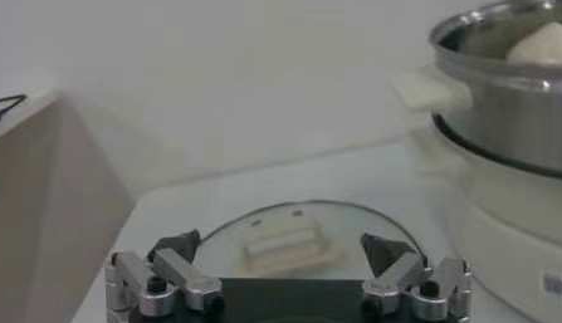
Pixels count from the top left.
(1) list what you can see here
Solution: A clear lid with a cream handle, a metal pot on a cream base with a pale bun-like item in it, a white surface, a bit of black cable and two gripper fingers.
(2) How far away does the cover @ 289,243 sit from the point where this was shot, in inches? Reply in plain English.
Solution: From the lens, the cover @ 289,243 is about 17.0 inches away.
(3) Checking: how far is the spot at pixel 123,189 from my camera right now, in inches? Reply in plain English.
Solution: Seen from the camera, the spot at pixel 123,189 lies at a depth of 28.3 inches.
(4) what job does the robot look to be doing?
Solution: It looks like it's about to pick up the lid, or has just set it down, as part of covering or uncovering the pot.
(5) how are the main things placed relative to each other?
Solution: The clear lid lies on the white surface next to the cream-based metal pot, and a pale bun-like item is inside the pot.
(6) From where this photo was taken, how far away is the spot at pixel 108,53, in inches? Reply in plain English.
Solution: The image puts the spot at pixel 108,53 at a depth of 24.2 inches.
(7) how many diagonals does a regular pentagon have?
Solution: A regular pentagon has five diagonals.
